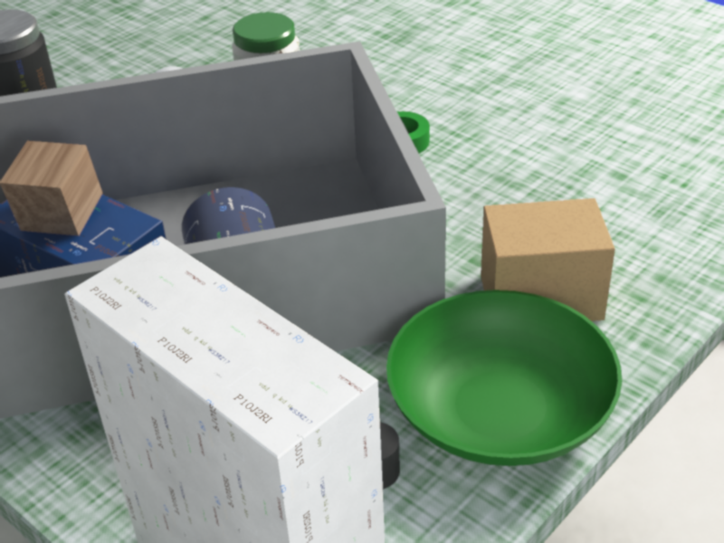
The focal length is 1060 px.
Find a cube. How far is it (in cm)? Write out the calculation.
Position in the image: (52, 187)
Edge pixels: (47, 232), (54, 143)
Apparent span = sqrt((54 - 47)^2 + (232 - 143)^2) = 89 px
Real span ≈ 7.0 cm
Distance from the camera = focal length * real span / apparent span = 1060 * 7.0 / 89 = 83.4 cm
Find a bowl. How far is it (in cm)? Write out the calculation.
Position in the image: (504, 376)
Edge pixels: (387, 377), (621, 377)
Apparent span = 621 - 387 = 234 px
Real span ≈ 16.2 cm
Distance from the camera = focal length * real span / apparent span = 1060 * 16.2 / 234 = 73.4 cm
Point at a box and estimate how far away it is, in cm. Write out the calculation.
Position in the image: (549, 252)
Edge pixels: (482, 254), (613, 260)
Apparent span = sqrt((613 - 482)^2 + (260 - 254)^2) = 131 px
Real span ≈ 10.3 cm
Distance from the camera = focal length * real span / apparent span = 1060 * 10.3 / 131 = 83.3 cm
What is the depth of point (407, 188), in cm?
82.0
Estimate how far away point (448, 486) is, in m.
0.72
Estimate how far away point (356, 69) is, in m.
0.94
